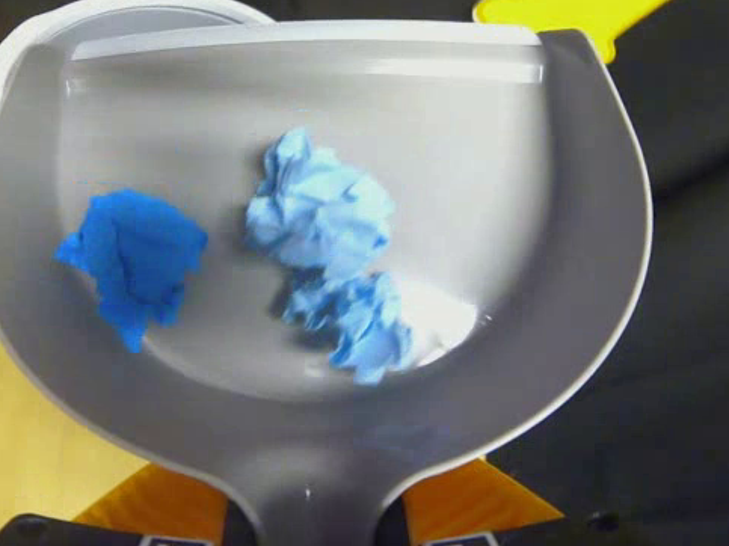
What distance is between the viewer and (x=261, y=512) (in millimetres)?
97

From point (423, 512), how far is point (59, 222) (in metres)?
0.152

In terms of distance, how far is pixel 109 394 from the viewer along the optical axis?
0.387ft

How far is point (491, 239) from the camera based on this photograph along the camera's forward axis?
0.164m

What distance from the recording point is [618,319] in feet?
0.405

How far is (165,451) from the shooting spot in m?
0.107

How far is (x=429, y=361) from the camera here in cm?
15.8

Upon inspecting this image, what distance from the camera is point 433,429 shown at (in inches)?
5.10

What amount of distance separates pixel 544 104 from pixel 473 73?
1.22 inches

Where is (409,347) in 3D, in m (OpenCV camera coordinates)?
(0.015, 0.028, 0.156)

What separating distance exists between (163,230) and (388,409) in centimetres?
9.6

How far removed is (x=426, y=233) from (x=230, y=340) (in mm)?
77

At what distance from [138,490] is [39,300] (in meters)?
0.072

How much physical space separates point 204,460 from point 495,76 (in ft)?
0.567

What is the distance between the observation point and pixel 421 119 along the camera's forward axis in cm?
16.2

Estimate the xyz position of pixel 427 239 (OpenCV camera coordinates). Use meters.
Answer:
(0.022, -0.013, 0.163)

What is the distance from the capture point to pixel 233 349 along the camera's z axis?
5.96 inches

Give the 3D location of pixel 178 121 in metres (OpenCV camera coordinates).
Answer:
(-0.066, -0.060, 0.154)
